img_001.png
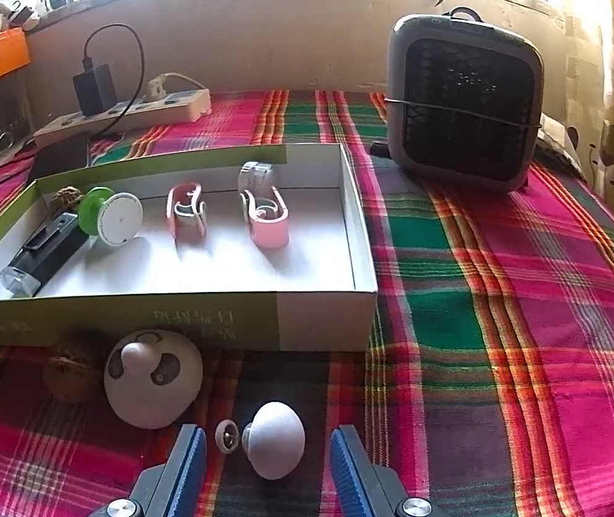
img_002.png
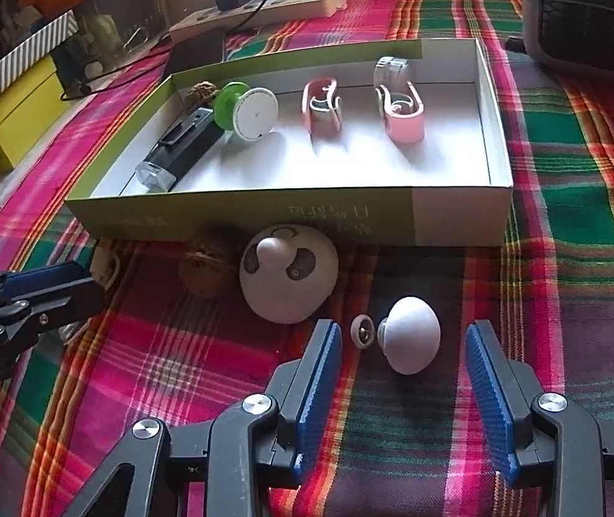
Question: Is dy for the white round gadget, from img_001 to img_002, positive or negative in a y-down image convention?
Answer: negative

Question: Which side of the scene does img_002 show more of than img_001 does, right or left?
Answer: left

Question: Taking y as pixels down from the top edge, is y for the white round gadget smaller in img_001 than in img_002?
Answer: no

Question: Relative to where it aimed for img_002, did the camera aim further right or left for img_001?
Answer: right

